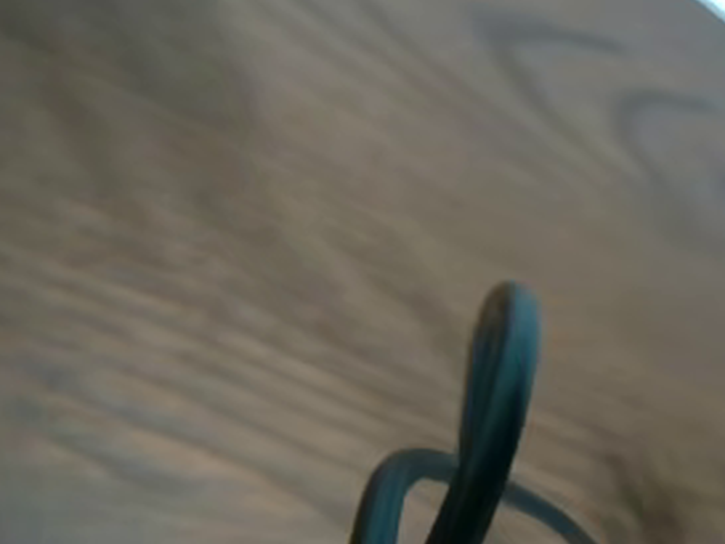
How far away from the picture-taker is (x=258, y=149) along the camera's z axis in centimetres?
35.9

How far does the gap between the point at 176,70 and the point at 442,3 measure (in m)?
0.143

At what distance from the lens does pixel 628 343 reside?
0.461 meters

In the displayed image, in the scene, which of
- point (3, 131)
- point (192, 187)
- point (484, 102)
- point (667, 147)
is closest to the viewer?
point (3, 131)

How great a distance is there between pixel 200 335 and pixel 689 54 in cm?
35.6

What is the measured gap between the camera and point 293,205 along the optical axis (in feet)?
1.193

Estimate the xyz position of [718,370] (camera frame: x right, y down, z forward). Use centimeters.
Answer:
(21.1, 5.8, 50.1)

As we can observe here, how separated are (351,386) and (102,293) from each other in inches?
4.36

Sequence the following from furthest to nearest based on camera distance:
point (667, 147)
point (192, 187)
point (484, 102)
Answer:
point (667, 147) → point (484, 102) → point (192, 187)

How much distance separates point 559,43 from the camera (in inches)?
18.16

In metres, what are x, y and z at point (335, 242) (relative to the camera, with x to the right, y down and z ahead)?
(-0.011, -0.012, 0.372)

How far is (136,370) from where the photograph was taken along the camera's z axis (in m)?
0.319

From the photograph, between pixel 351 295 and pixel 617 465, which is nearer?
pixel 351 295

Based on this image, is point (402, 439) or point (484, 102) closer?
point (402, 439)

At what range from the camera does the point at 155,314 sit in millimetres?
326

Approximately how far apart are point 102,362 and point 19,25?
123mm

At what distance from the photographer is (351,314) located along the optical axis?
0.372m

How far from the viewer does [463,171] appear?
16.34 inches

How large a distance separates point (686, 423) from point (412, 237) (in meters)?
0.210

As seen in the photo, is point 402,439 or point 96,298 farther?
point 402,439

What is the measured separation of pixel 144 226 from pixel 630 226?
0.272m

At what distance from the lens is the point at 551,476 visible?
1.377 ft

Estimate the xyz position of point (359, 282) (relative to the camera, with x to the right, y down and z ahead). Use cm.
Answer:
(-0.1, 0.5, 37.6)
